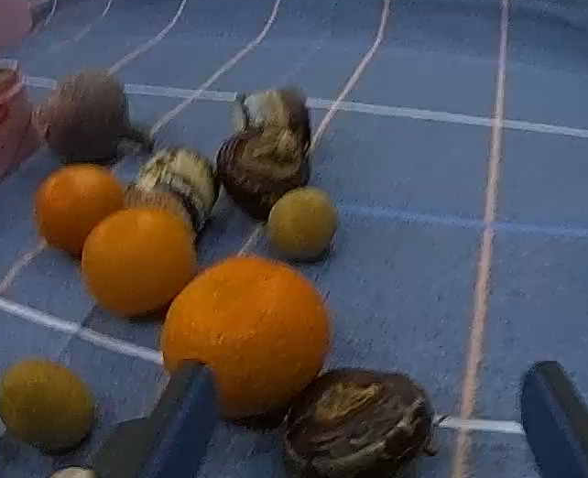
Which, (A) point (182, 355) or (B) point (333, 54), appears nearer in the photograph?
(A) point (182, 355)

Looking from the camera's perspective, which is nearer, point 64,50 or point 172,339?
point 172,339

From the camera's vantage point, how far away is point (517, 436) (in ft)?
0.462

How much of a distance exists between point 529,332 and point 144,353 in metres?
0.125

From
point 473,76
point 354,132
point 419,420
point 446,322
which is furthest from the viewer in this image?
point 473,76

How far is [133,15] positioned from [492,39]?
0.311 m

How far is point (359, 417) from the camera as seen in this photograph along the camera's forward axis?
4.95 inches

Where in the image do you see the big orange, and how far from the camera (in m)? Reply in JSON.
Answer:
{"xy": [248, 334], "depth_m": 0.139}

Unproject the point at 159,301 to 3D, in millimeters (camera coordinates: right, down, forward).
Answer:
(-45, 21, 186)

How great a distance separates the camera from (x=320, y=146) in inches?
10.74

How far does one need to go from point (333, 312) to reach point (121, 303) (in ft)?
0.234

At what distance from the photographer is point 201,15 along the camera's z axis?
44.1cm

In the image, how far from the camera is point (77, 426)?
0.480 feet

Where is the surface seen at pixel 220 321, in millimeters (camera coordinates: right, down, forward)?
(-19, 21, 141)

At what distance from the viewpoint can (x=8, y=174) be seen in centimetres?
28.0

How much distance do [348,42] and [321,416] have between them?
31.5 centimetres

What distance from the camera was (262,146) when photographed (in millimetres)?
222

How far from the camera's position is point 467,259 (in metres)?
0.200

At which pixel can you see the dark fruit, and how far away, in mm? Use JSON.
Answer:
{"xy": [360, 449], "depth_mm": 117}
